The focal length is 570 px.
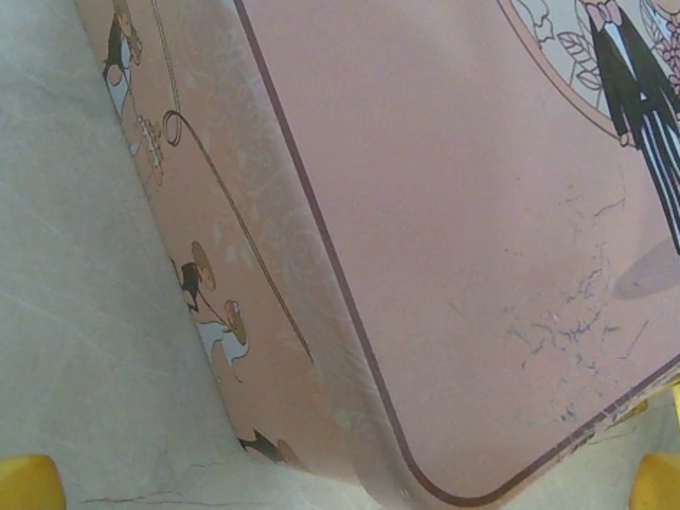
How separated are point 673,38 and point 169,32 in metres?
0.131

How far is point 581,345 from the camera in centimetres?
11.0

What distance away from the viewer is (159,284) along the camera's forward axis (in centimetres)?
15.8

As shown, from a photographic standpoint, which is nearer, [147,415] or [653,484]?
[653,484]

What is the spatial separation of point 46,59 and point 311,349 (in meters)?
0.119

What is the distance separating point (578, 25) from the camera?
5.23 inches

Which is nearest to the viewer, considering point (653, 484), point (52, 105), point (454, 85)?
point (653, 484)

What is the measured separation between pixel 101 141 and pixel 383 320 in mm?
109

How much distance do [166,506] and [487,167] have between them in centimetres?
11.7

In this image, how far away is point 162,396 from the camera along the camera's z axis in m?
0.151

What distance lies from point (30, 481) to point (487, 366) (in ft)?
0.248

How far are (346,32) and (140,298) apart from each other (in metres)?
0.093

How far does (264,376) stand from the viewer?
0.123 metres

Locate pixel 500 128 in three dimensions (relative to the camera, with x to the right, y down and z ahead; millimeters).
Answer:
(32, -25, 113)

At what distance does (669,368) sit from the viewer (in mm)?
121

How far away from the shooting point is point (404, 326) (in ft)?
0.302

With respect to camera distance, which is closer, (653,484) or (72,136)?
(653,484)

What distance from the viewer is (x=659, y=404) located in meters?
0.250

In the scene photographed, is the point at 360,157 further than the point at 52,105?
No

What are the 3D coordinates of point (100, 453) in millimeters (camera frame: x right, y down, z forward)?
(-61, 50, 141)

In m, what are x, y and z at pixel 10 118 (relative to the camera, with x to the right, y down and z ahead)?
(-0.086, -0.036, 0.148)

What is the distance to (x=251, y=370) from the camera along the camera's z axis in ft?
0.426

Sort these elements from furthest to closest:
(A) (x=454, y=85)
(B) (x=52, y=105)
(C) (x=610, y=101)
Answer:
(B) (x=52, y=105)
(C) (x=610, y=101)
(A) (x=454, y=85)
